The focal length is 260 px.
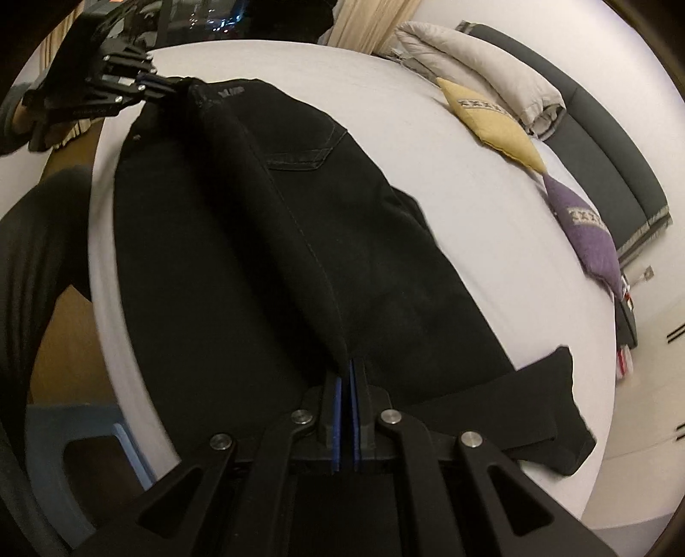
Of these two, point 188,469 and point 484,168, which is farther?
point 484,168

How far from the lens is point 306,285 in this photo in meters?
0.124

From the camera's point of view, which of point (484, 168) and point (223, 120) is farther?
point (484, 168)

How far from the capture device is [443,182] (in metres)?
0.406

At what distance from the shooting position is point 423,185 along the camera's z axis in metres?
0.373

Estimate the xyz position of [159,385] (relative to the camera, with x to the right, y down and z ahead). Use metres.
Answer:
(-0.101, 0.050, 0.116)

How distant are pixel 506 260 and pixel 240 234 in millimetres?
394

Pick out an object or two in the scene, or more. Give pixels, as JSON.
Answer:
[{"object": "blue plastic stool", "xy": [72, 432]}, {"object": "pants", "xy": [299, 223]}]

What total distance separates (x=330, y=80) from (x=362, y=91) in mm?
93

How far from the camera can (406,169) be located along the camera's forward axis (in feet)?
1.249

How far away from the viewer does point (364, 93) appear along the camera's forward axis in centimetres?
54.5

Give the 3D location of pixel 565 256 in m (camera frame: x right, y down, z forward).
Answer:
(0.622, -0.107, 0.524)

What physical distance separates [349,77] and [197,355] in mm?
850

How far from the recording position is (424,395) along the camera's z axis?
166mm

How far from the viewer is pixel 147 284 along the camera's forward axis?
13.3cm

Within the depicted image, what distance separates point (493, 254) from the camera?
355 millimetres

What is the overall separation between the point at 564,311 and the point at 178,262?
60.4 centimetres

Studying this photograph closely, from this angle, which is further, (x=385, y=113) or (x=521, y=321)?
(x=385, y=113)
